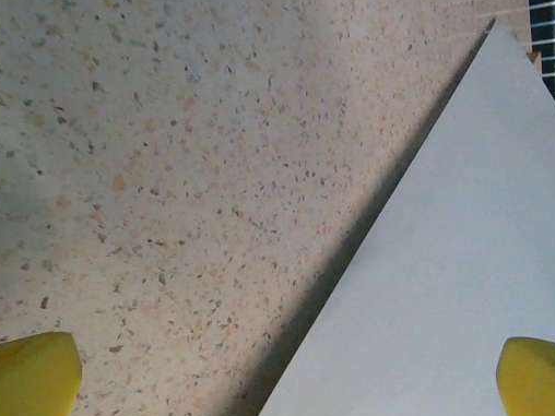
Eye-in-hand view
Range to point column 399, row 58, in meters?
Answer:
It's 0.242 meters away.
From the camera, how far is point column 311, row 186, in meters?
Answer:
Approximately 0.198 meters.
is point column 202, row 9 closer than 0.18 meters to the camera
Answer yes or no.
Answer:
yes
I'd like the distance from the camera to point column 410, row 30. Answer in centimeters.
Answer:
Depth: 24.7 centimeters.
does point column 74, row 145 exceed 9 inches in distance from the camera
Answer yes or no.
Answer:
no
